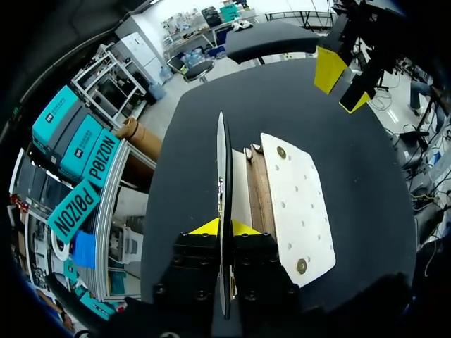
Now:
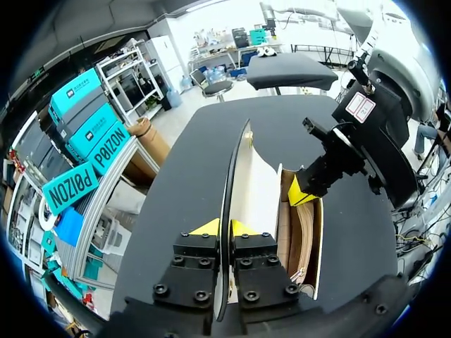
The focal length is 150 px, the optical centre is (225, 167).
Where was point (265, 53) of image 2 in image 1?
[240, 26]
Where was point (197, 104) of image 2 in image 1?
[181, 91]
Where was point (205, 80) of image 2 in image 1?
[184, 65]
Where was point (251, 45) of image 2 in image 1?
[225, 22]
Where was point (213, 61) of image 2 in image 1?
[189, 45]
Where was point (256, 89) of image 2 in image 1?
[239, 63]
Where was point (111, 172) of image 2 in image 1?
[110, 182]
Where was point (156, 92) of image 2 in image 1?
[137, 89]
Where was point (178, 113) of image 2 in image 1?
[164, 104]
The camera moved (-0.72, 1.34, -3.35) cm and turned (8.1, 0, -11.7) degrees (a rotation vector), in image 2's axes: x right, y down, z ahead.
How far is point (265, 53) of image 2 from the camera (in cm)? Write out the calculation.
In image 1: (240, 26)
Lens distortion: too large to triangulate
Depth by eye ≈ 149.4 cm
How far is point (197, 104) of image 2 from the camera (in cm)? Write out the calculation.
In image 1: (181, 91)
Lens distortion: too large to triangulate
Depth by eye ≈ 305.5 cm
